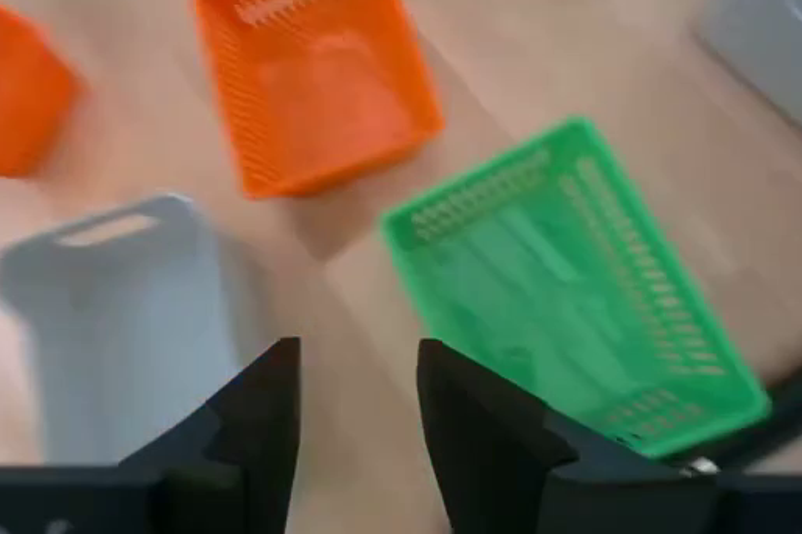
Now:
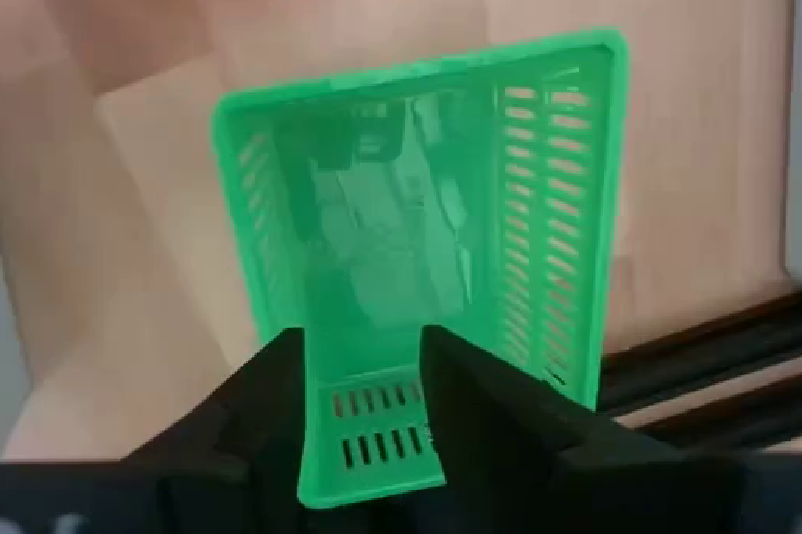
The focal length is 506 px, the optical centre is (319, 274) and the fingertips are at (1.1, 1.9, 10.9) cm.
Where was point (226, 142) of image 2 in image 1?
[397, 247]
